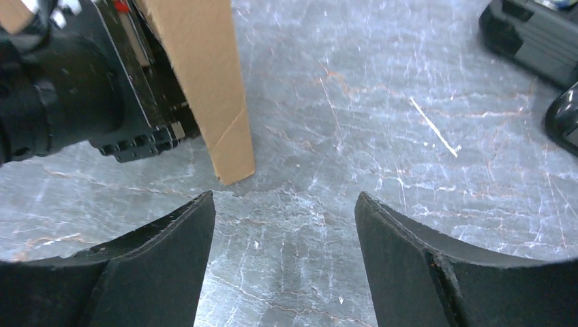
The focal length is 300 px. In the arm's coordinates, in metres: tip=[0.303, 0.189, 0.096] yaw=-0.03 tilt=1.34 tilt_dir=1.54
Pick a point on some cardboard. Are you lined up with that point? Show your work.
Cardboard: pixel (191, 23)
Where the gripper would land, going straight down: (285, 235)
Gap right in the picture ≈ -0.041 m
Gap up in the picture ≈ 0.064 m
Picture right, in the arm's axes = (cos(yaw), sin(yaw)) = (cos(-0.03), sin(-0.03)) = (1.000, -0.030)
Picture up, in the arm's axes = (-sin(yaw), cos(yaw)) = (0.030, 1.000)
Move = gap right × picture right + gap up × picture up = -0.041 × (1.000, -0.030) + 0.064 × (0.030, 1.000) = (-0.039, 0.065) m
Goal = tip + move = (0.303, 0.189) + (-0.039, 0.065) = (0.264, 0.254) m
Distance to move = √((-0.039)² + 0.065²) = 0.076 m
Lined up (within 0.02 m)? 0.076 ≥ 0.02, so no
